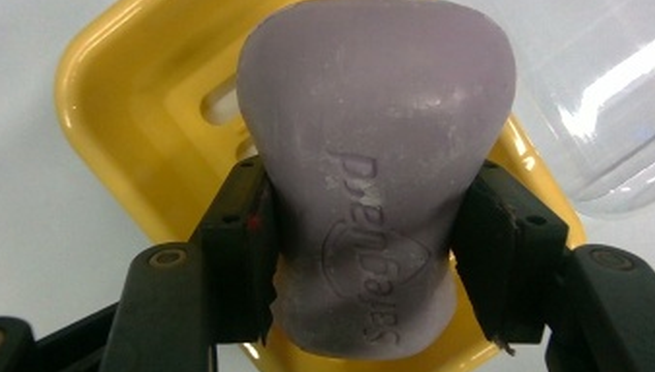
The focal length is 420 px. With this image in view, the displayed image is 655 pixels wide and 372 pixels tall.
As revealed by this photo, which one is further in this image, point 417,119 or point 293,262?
point 293,262

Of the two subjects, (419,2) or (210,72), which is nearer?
(419,2)

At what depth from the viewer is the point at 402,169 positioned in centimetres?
6.9

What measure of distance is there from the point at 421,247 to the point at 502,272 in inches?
0.57

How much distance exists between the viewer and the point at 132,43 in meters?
0.10

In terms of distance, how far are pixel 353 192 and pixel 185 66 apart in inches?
2.99

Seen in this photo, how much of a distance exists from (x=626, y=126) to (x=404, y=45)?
11.4 centimetres

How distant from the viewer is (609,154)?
0.462 ft

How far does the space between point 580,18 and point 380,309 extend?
0.11m

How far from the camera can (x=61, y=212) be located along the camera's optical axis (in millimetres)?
141

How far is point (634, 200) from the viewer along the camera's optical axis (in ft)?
0.47

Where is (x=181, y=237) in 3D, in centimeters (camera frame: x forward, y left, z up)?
(10.7, 3.7, -1.3)

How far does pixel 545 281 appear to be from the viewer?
7.2 cm

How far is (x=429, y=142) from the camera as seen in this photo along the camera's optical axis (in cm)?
6.7

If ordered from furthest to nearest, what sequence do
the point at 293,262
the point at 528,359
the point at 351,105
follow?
the point at 528,359 > the point at 293,262 > the point at 351,105

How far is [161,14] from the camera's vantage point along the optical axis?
10.0 cm

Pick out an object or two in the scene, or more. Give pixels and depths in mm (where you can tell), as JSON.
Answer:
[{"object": "purple soap bar", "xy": [371, 163], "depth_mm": 68}, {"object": "yellow soap dish", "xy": [123, 86], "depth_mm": 111}, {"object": "clear lid", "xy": [613, 59]}]

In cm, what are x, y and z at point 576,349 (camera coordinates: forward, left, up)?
(6.6, -3.9, -2.6)
